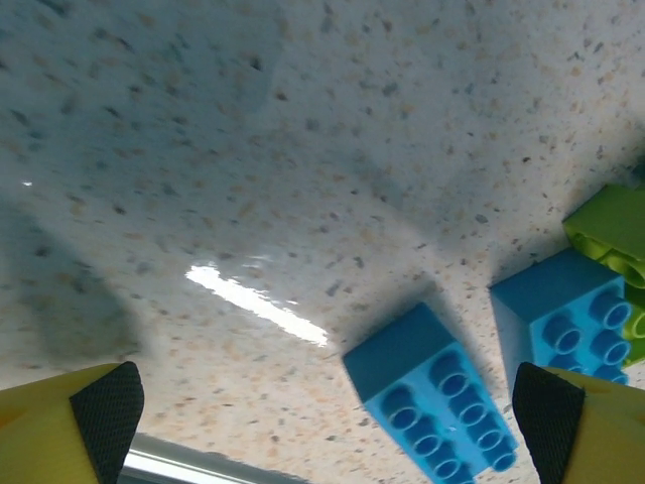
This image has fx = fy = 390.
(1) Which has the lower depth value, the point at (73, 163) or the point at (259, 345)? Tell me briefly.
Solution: It's the point at (73, 163).
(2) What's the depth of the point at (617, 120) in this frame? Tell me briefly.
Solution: 11.1 cm or so.
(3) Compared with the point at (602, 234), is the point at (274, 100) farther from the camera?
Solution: nope
